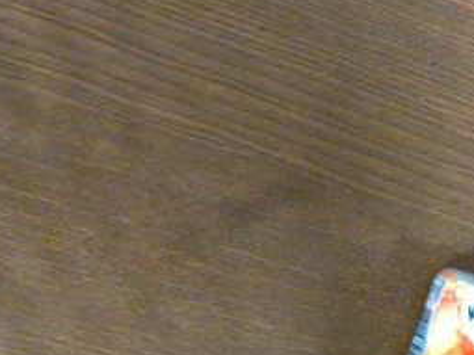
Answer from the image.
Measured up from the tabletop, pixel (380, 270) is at 0 centimeters.
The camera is 28 centimeters above the tabletop.
